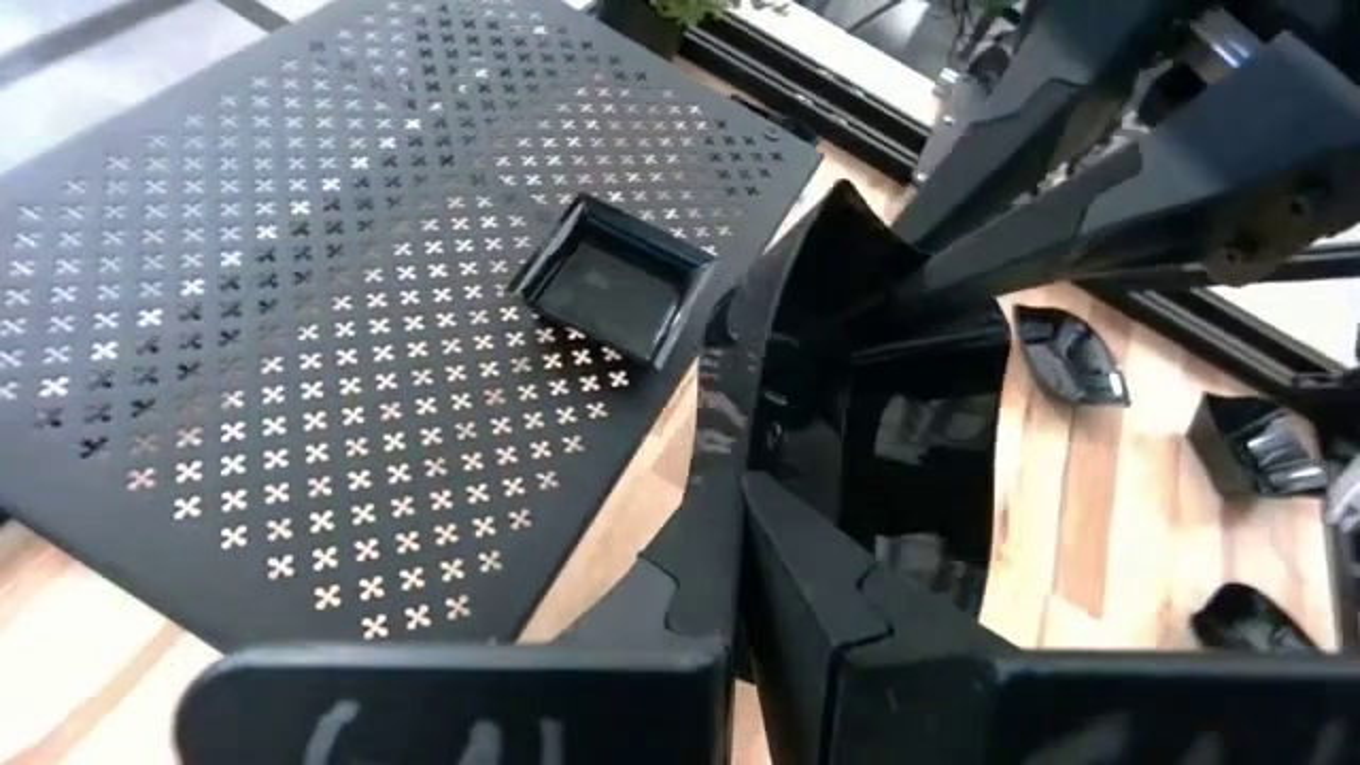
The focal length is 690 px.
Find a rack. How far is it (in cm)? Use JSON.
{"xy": [319, 364], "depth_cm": 22.3}
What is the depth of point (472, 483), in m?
0.217
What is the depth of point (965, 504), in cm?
16.9
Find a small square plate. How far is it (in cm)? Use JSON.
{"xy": [613, 277], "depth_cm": 26.7}
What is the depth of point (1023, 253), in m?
0.137
